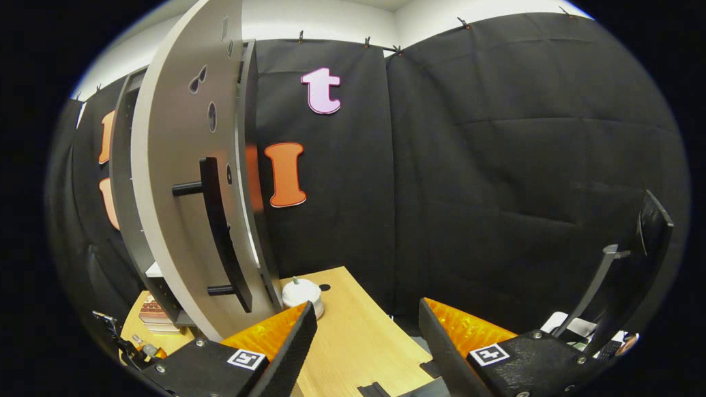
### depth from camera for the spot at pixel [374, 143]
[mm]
It's about 422 millimeters away.

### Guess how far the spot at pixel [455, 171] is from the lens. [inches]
I'd say 12.7 inches.

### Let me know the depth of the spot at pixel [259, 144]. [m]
0.348 meters or so.

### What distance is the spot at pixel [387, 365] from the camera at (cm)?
Depth: 15.9 centimeters.

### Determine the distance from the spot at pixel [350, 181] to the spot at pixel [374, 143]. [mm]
They're about 99 millimeters apart.

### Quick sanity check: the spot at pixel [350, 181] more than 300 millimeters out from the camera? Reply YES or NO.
YES

